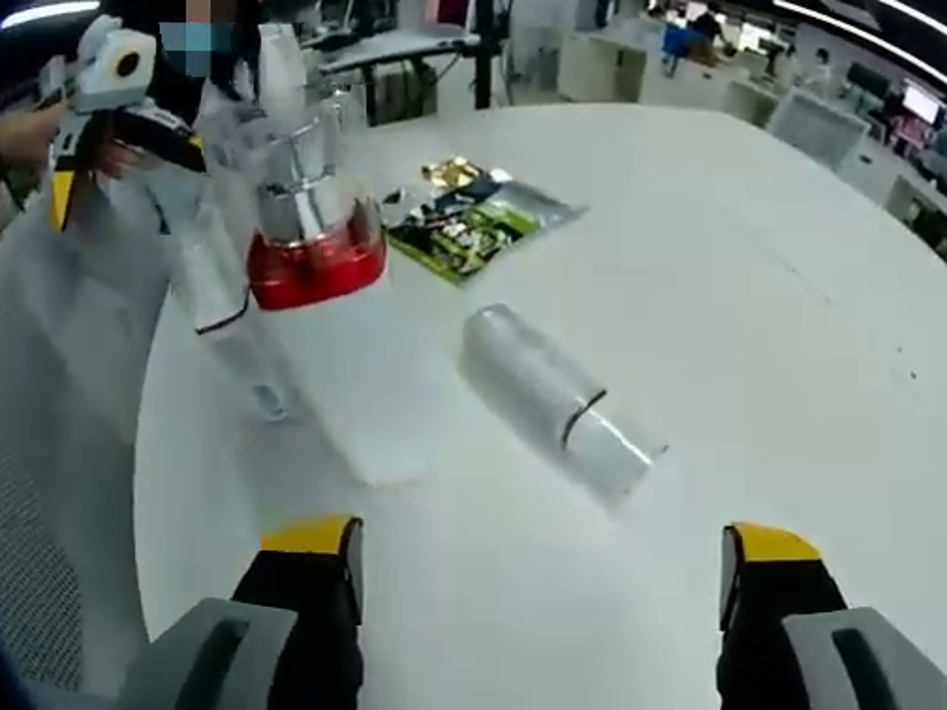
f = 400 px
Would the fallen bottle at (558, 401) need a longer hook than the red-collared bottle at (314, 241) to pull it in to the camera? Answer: Yes.
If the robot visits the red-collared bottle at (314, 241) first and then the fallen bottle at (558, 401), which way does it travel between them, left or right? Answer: Right.
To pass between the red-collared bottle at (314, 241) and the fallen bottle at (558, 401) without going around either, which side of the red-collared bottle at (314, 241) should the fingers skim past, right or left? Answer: Right.
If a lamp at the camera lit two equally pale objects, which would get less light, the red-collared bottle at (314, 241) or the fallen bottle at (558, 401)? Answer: The fallen bottle.
